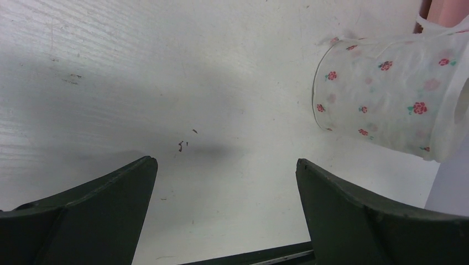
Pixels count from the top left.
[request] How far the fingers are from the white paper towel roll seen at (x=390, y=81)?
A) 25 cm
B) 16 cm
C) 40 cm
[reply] B
